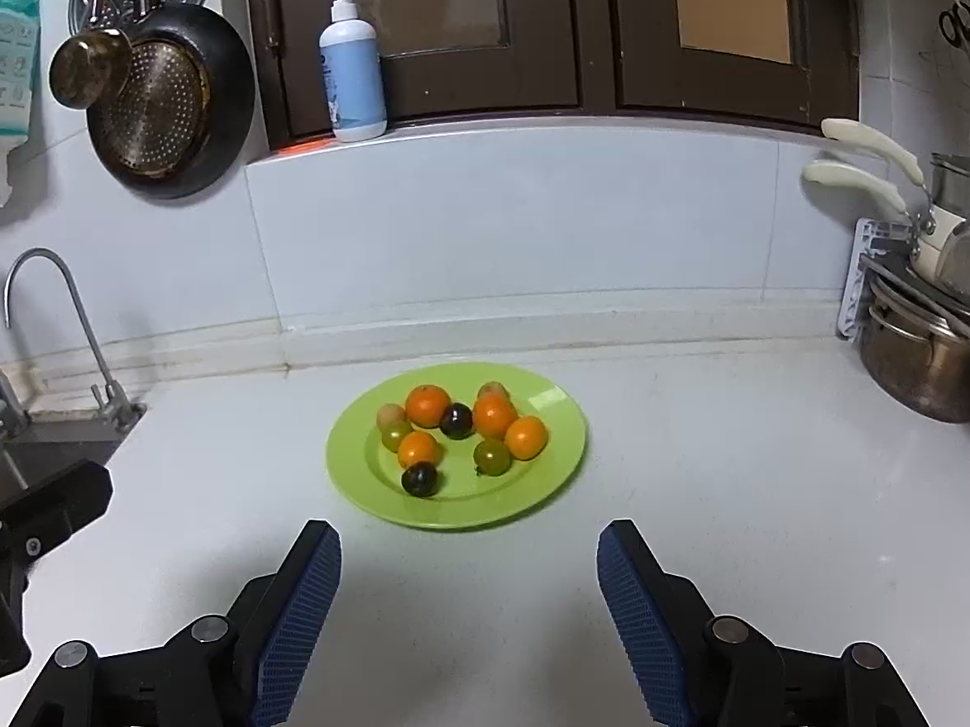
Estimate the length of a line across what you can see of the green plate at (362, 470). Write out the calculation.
Real size ≈ 21.5 cm
Edges: (327, 446), (584, 446)
Size in pixels = 584 - 327 = 257 px
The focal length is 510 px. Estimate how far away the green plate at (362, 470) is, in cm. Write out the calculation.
Distance = focal length × real size / size in pixels = 510 × 21.5 / 257 = 42.7 cm
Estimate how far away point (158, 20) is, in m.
0.342
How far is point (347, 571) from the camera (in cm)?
33.3
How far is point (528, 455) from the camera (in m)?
0.396
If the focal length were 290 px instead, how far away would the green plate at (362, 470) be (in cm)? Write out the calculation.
Distance = focal length × real size / size in pixels = 290 × 21.5 / 257 = 24.3 cm
